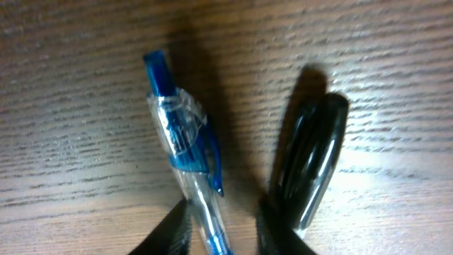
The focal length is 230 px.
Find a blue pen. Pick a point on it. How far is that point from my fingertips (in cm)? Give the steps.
Where the fingertips would meet: pixel (223, 211), depth ≈ 9.5 cm
Blue pen: pixel (185, 131), depth ≈ 6.7 cm
Forward = object depth - fingertip depth = 6.7 - 9.5 = -2.8 cm
Right of the fingertips ≈ -1.1 cm
Down from the fingertips ≈ -3.3 cm
Total distance = sqrt(forward^2 + right^2 + down^2) = sqrt((-2.8)^2 + (-1.1)^2 + (-3.3)^2) = 4.5 cm
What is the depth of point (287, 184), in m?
0.076
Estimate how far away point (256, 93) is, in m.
0.068
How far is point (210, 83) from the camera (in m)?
0.066
